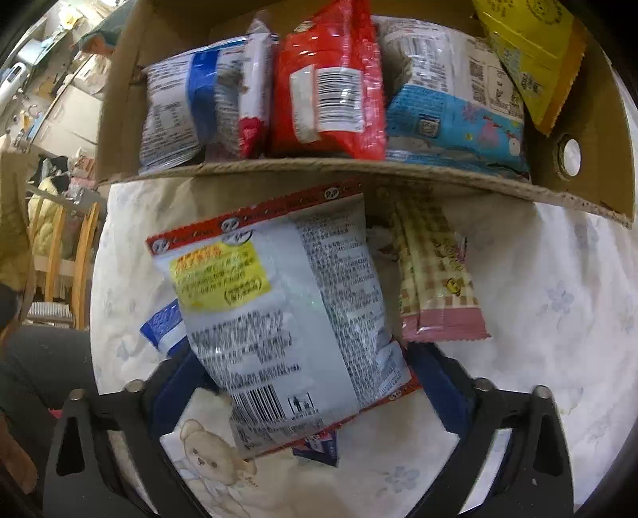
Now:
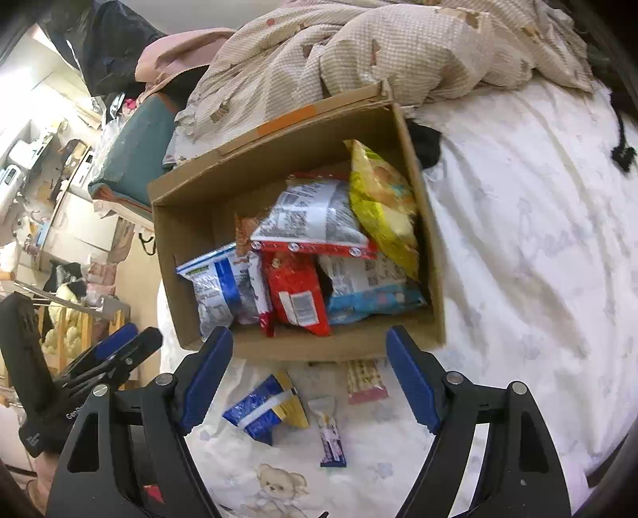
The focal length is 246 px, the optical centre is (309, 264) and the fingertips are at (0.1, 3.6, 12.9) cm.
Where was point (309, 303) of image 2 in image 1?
[352, 88]
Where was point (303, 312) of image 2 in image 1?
[334, 105]
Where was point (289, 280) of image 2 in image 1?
[321, 46]
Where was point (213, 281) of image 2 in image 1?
[179, 66]
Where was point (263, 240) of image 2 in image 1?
out of view
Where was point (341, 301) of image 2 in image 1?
[422, 100]
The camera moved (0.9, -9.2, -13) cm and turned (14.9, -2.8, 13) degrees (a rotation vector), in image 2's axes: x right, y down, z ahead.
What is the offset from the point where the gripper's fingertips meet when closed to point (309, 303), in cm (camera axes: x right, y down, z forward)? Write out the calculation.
In image 1: (352, 88)
Lens distortion: too large to triangulate
Depth ≈ 23.2 cm
Right of the camera = (x − centre x) × depth ÷ focal length = (309 − 309) × 23.2 ÷ 246 = 0.0 cm
Down from the camera = (y − centre y) × depth ÷ focal length = (303 − 264) × 23.2 ÷ 246 = 3.7 cm
Offset = (right, down, depth) − fingertips = (0.0, 3.7, 23.2) − (0.1, 3.6, 12.9) = (-0.1, 0.1, 10.3) cm
Between the fingers? no
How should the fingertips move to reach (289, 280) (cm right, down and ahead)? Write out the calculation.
In image 1: (321, 46)
Lens distortion: too large to triangulate
Depth ≈ 23.5 cm
Right of the camera = (x − centre x) × depth ÷ focal length = (289 − 309) × 23.5 ÷ 246 = -1.9 cm
Down from the camera = (y − centre y) × depth ÷ focal length = (280 − 264) × 23.5 ÷ 246 = 1.5 cm
Offset = (right, down, depth) − fingertips = (-1.9, 1.5, 23.5) − (0.1, 3.6, 12.9) = (-2.0, -2.1, 10.6) cm
Between the fingers? no
